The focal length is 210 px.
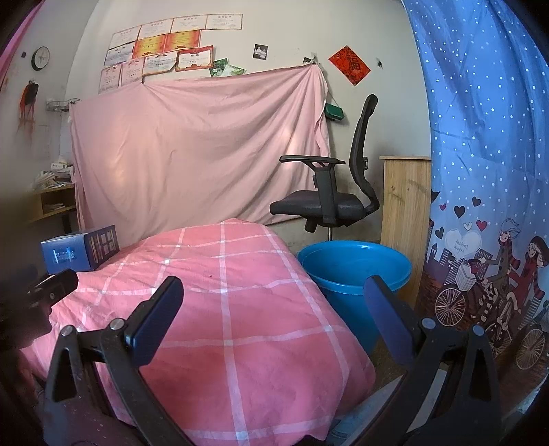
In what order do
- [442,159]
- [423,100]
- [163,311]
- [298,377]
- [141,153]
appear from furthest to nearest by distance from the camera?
[423,100] → [141,153] → [442,159] → [298,377] → [163,311]

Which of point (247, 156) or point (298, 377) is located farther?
point (247, 156)

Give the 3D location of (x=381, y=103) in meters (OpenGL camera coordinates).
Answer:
(0.999, 1.038, -1.501)

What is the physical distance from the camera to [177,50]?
42.05 inches

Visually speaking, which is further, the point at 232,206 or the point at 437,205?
the point at 232,206

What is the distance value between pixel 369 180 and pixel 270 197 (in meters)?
0.865

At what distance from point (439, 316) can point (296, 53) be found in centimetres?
180.7

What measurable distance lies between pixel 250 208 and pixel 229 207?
143 mm

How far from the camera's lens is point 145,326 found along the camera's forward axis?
6.4 cm

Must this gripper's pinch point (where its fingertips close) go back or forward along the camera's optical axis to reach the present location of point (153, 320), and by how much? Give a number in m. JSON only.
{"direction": "back", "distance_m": 0.057}

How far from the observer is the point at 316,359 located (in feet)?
0.509

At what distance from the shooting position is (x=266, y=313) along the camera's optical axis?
0.744 ft

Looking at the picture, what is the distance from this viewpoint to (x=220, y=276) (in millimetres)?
309

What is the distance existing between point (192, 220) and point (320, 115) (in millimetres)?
1134

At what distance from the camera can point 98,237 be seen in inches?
13.78

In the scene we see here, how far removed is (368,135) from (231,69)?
3.926ft

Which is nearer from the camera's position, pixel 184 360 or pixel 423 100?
pixel 184 360

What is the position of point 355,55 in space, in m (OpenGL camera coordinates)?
(0.764, 1.485, -1.363)

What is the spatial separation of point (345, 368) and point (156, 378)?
0.561ft

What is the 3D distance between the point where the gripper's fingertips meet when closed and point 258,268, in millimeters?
205

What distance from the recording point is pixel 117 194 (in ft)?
3.773

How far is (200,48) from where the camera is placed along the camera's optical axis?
1.107m

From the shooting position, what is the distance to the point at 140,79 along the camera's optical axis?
3.444 feet

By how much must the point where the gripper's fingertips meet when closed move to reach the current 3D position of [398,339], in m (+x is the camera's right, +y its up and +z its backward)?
(0.050, -0.012, 0.067)

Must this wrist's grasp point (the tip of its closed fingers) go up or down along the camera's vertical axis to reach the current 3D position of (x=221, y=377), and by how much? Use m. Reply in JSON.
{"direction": "down", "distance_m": 0.099}

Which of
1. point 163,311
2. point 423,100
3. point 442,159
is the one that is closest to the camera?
point 163,311

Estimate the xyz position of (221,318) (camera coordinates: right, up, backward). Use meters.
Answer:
(-0.057, -0.114, -0.217)
